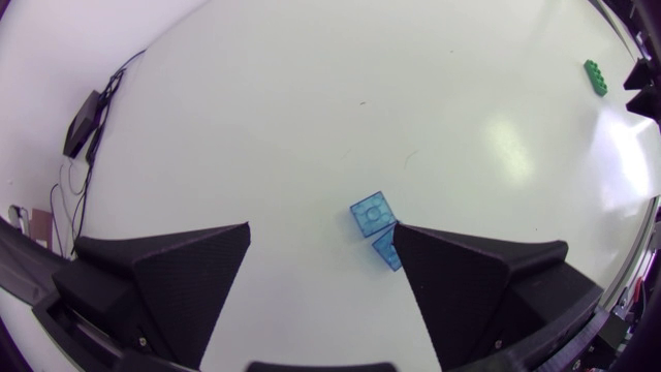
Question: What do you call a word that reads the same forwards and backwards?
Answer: A palindrome.

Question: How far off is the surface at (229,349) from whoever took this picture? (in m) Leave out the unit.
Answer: 0.201

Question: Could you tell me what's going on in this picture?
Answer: A wrist or hand-held camera looks down past two dark gripper fingers at a pale, shiny table with a couple of small translucent pieces near the middle and a little studded brick off to the side.

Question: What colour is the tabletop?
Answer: White or off-white.

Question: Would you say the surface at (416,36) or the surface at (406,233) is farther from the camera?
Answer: surface at (416,36)

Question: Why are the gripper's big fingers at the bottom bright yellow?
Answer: They aren't yellow; they're black.

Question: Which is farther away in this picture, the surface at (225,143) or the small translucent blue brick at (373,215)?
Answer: surface at (225,143)

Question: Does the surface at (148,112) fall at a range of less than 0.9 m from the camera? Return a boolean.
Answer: true

